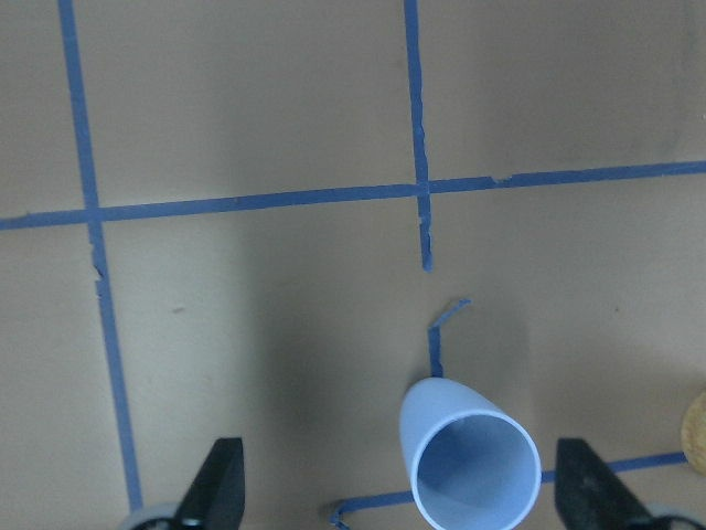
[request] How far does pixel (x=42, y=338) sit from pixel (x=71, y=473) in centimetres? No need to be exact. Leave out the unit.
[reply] 11
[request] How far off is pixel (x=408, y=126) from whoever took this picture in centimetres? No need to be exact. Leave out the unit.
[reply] 40
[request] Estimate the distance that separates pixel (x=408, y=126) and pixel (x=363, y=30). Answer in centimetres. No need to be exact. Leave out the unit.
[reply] 8
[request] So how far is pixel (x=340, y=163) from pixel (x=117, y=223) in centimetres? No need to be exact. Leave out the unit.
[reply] 18
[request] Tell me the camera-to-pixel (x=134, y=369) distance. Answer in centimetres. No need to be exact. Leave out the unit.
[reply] 40
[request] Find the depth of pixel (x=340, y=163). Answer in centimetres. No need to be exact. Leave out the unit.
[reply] 40
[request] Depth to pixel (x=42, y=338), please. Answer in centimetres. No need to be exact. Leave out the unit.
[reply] 39
